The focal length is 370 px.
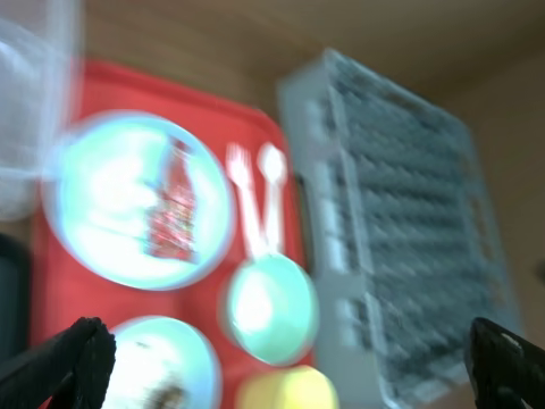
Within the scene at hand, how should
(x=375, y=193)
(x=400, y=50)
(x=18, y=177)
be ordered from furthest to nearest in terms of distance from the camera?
(x=400, y=50) > (x=375, y=193) > (x=18, y=177)

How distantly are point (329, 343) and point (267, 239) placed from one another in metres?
0.159

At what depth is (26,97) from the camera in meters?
0.350

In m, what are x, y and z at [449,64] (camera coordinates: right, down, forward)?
(0.404, -0.321, 0.820)

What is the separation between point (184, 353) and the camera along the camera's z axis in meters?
0.367

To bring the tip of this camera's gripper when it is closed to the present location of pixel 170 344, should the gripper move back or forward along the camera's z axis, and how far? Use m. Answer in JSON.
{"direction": "forward", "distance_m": 0.273}

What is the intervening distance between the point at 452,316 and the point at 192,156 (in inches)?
22.38

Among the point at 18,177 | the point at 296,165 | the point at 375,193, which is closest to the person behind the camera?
the point at 18,177

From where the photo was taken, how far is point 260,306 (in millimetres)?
451

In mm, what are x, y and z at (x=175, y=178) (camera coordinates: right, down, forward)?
(-108, -28, 417)

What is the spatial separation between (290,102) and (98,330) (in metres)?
0.520

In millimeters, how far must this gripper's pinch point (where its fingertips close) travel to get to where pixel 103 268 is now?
299

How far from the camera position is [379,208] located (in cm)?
62.3

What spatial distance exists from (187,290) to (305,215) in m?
0.203

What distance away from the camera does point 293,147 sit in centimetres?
55.6

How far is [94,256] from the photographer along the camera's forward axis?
34.6 cm

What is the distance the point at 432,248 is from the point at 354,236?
12.31 inches

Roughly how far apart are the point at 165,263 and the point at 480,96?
90.3cm

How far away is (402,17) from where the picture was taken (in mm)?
661

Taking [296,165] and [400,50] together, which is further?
[400,50]

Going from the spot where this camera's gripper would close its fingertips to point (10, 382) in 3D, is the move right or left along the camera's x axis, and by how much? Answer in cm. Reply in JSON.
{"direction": "left", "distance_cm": 4.8}

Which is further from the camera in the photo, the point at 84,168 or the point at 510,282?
the point at 510,282

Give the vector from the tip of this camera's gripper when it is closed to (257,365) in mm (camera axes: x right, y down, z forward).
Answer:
(-21, 153, 334)

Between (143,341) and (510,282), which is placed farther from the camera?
(510,282)

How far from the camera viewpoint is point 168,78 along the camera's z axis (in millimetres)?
464

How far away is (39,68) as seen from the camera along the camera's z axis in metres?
0.360

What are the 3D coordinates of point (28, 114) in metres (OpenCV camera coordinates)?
(-0.224, -0.083, 0.347)
